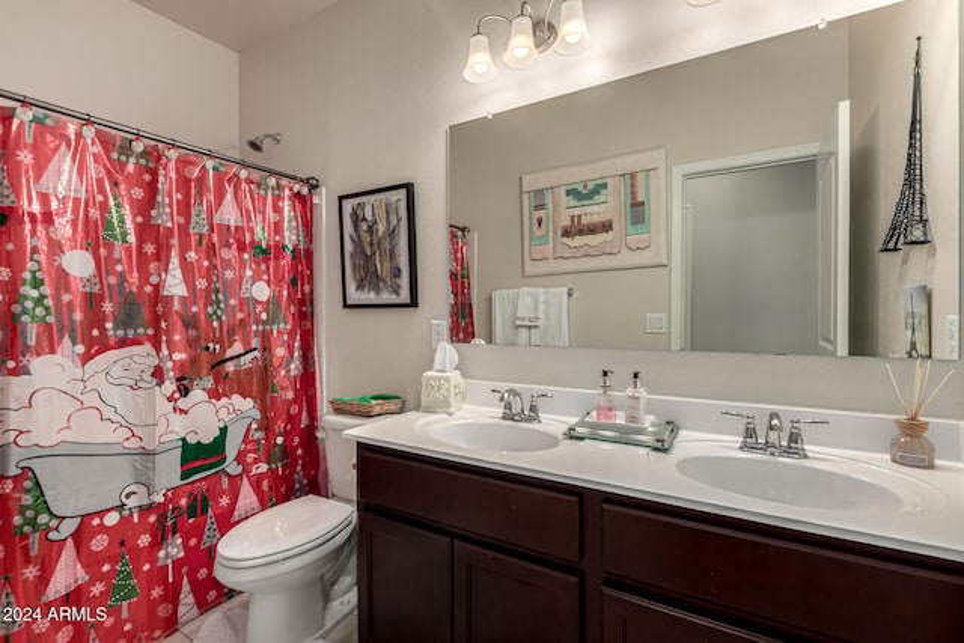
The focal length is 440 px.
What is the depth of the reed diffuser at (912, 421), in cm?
109.3
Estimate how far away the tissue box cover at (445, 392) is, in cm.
170.9
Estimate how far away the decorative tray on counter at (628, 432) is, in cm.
131.6
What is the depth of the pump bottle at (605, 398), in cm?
140.6
